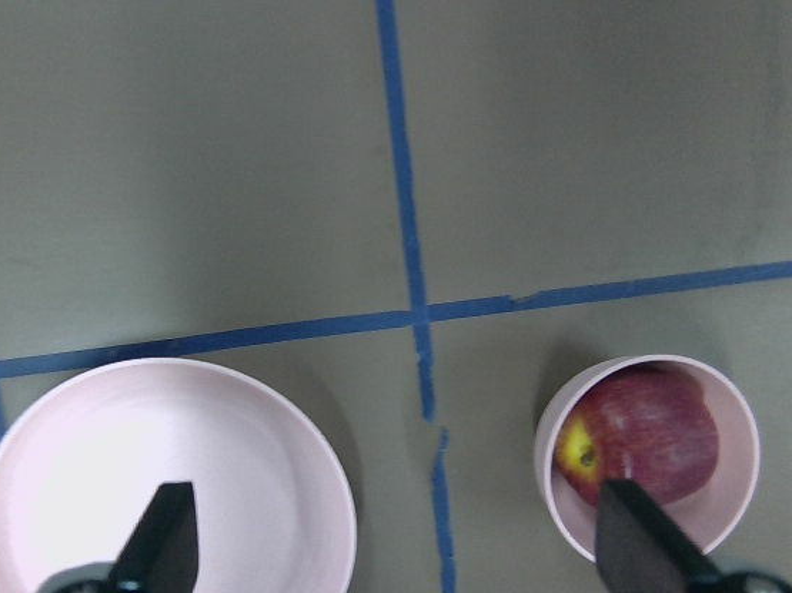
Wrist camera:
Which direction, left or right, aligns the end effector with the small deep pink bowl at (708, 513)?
Right
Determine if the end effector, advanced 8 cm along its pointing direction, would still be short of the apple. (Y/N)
Y
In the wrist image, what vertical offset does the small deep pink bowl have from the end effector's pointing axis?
Down: 10.3 cm
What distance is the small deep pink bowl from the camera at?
~37.6 cm
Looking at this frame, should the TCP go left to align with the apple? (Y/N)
N
